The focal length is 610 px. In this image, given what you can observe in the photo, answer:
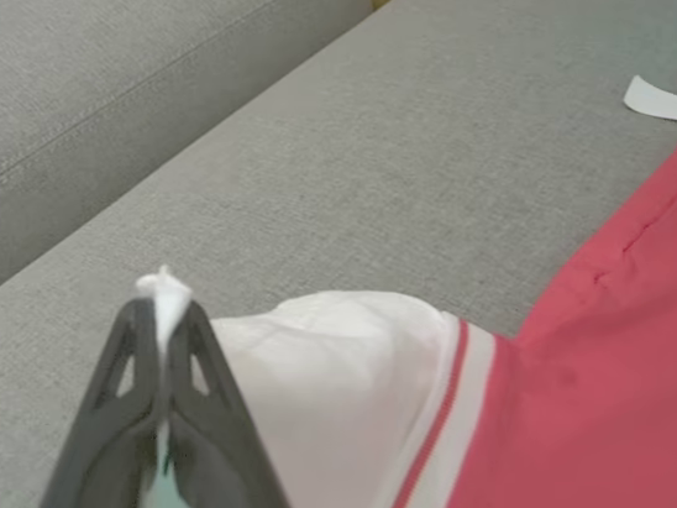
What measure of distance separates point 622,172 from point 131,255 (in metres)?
0.217

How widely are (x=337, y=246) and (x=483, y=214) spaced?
6.3cm

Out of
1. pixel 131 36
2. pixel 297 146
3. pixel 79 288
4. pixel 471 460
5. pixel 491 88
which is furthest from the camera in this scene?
pixel 131 36

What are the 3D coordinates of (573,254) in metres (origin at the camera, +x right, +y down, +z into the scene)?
(0.087, 0.000, 0.264)

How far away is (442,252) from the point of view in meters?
0.262

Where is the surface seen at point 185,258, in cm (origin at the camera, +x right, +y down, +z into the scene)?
(-6.4, 0.2, 25.4)

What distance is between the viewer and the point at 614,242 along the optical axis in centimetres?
26.0

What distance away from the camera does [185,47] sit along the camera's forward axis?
1.430 ft

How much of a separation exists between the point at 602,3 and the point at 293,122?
22.6cm

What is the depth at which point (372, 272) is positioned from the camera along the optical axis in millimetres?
252

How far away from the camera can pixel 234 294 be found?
0.788ft

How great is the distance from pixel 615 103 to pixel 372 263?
168 mm

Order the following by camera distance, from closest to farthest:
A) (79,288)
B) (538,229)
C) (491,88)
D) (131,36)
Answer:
(79,288)
(538,229)
(491,88)
(131,36)

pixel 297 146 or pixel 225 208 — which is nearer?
pixel 225 208

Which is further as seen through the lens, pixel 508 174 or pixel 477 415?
pixel 508 174

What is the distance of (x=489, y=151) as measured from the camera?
1.017ft

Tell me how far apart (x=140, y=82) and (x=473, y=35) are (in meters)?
0.213

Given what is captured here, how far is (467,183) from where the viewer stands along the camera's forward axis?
293 mm

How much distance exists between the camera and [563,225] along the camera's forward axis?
0.277 meters

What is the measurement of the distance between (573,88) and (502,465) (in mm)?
228

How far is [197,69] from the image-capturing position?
442 millimetres

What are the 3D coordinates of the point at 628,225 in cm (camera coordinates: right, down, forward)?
(10.7, -1.0, 27.0)

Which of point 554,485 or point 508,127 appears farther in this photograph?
point 508,127
